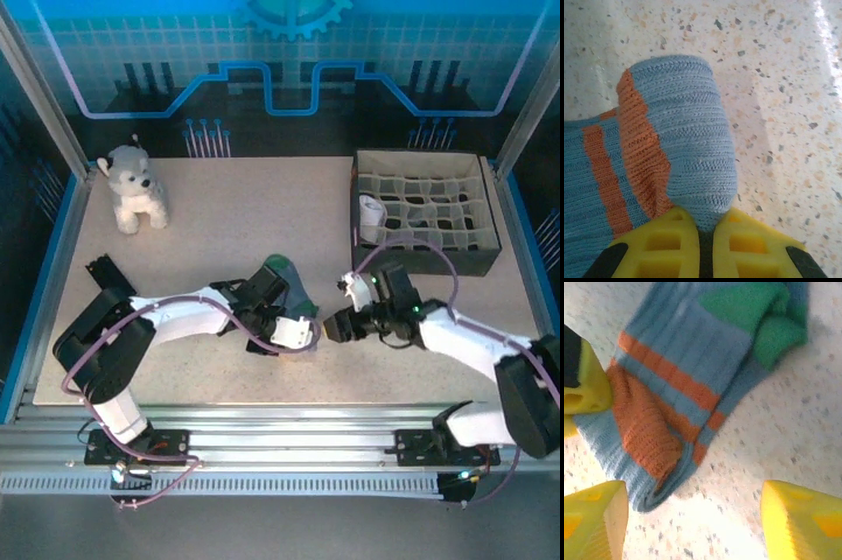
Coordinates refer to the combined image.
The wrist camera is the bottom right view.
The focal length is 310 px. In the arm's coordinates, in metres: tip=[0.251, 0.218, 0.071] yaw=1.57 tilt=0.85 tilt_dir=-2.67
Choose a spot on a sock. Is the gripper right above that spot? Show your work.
Sock: at (704, 331)
Where the gripper would land: (754, 485)
Gap right in the picture ≈ -0.018 m
Gap up in the picture ≈ 0.078 m
Picture right, in the arm's axes = (cos(yaw), sin(yaw)) = (cos(1.57), sin(1.57)) = (0.001, 1.000)
Picture up, in the arm's axes = (-sin(yaw), cos(yaw)) = (-1.000, 0.001)
Move = gap right × picture right + gap up × picture up = -0.018 × (0.001, 1.000) + 0.078 × (-1.000, 0.001) = (-0.078, -0.018) m
New position = tip + move = (0.251, 0.218) + (-0.078, -0.018) = (0.173, 0.200) m
Distance to move = √((-0.078)² + (-0.018)²) = 0.080 m
Lined up (within 0.02 m)? 0.080 ≥ 0.02, so no
